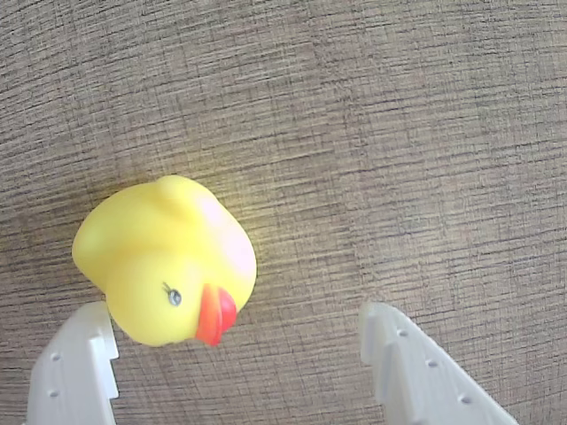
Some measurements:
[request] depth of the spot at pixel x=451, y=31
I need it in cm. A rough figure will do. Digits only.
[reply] 9
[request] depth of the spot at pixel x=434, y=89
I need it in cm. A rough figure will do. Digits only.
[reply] 9
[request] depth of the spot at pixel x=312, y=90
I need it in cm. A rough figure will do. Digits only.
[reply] 9
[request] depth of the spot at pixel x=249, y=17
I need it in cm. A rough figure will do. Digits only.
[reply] 9
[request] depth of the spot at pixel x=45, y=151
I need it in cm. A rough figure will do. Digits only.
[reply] 10
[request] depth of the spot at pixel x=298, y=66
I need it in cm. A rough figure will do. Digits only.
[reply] 9
